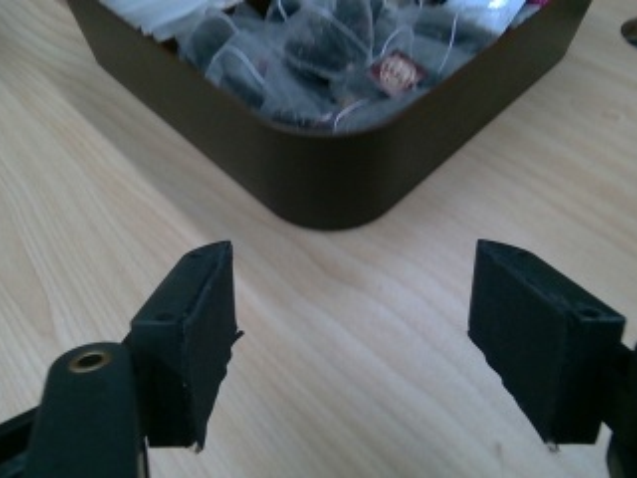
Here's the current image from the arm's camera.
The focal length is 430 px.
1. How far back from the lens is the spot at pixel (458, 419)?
The spot at pixel (458, 419) sits about 16.4 cm away.
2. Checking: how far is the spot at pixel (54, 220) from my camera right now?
Roughly 21.9 cm from the viewpoint.
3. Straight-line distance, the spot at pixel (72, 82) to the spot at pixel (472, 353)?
I get 28.9 cm.
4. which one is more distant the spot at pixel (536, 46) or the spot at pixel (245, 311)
The spot at pixel (536, 46).
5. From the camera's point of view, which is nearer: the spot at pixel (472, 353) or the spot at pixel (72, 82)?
the spot at pixel (472, 353)
